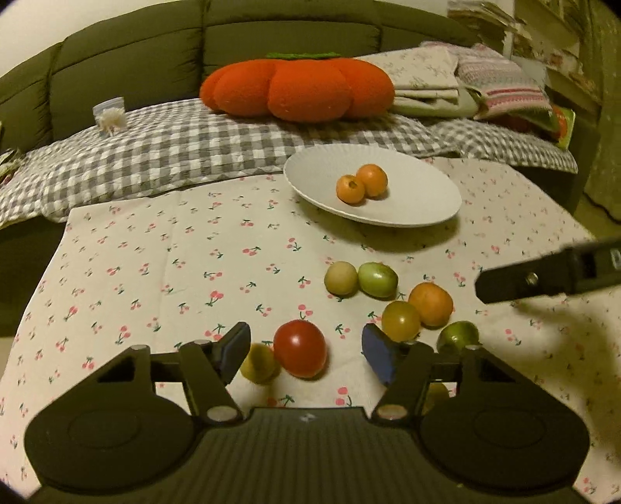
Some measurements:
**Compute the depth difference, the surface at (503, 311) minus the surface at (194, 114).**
My estimate is -285 mm.

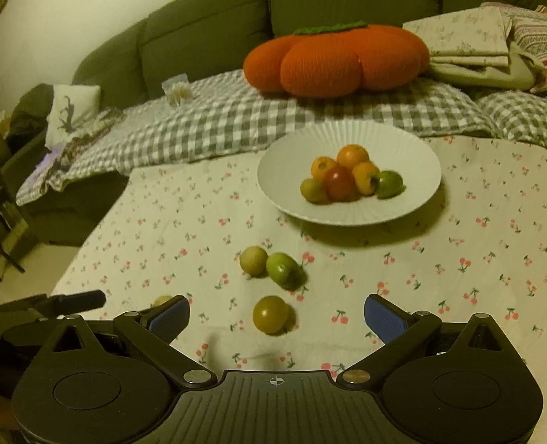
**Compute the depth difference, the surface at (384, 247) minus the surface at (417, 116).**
My estimate is -112 mm.

